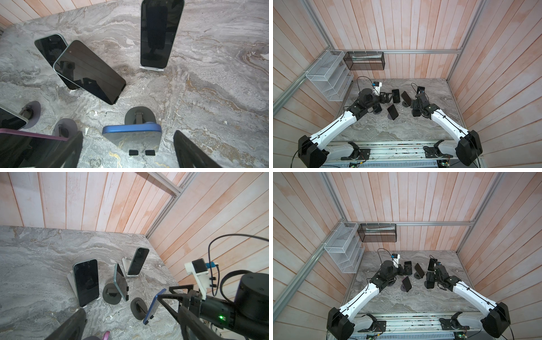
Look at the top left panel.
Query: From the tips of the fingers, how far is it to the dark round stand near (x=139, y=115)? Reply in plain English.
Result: The dark round stand near (x=139, y=115) is 0.150m away.
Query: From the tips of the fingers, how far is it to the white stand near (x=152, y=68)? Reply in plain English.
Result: The white stand near (x=152, y=68) is 0.208m away.
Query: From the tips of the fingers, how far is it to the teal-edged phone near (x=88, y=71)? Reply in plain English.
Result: The teal-edged phone near (x=88, y=71) is 0.149m away.
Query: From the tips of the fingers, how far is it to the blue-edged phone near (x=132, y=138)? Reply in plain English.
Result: The blue-edged phone near (x=132, y=138) is 0.037m away.
